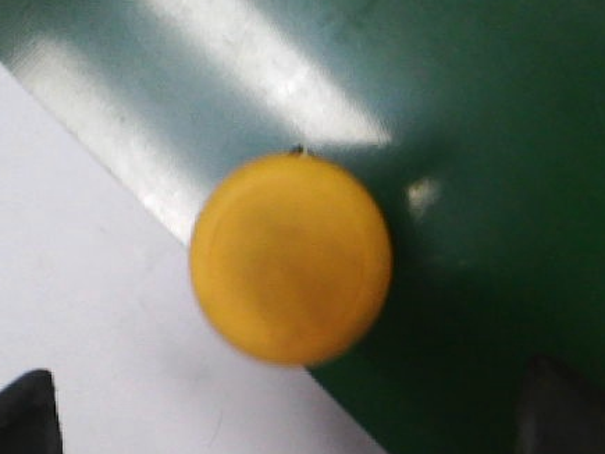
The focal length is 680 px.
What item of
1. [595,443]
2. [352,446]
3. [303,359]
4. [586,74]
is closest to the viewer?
[595,443]

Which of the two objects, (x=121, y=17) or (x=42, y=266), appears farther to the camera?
(x=42, y=266)

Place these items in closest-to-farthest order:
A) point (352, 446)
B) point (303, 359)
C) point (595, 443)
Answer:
point (595, 443), point (303, 359), point (352, 446)

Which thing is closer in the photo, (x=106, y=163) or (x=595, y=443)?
(x=595, y=443)

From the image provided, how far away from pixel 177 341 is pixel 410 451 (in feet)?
0.370

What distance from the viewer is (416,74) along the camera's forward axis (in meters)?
0.193

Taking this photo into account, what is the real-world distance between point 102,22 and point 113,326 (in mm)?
128

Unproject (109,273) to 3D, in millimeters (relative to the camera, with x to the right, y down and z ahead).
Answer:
(-78, 19, 276)

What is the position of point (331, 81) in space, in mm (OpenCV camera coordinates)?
(8, -41, 195)

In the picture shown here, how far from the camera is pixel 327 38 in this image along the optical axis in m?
0.194

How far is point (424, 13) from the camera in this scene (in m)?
0.192

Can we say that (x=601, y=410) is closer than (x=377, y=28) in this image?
Yes

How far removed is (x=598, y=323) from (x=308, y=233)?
104mm

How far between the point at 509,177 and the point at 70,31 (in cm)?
13.3

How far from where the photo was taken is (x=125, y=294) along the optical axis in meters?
0.276

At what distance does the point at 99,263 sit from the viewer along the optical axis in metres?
0.276

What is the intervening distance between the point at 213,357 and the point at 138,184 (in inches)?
3.90

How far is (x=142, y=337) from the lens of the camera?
27.7 cm

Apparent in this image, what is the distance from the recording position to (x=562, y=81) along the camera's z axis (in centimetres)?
18.9

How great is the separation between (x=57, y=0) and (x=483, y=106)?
12.7 centimetres

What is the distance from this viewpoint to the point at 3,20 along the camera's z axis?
0.670 feet

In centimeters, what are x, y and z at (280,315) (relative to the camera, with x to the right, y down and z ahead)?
(-0.4, 1.7, 13.5)

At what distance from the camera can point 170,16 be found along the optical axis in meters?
0.198
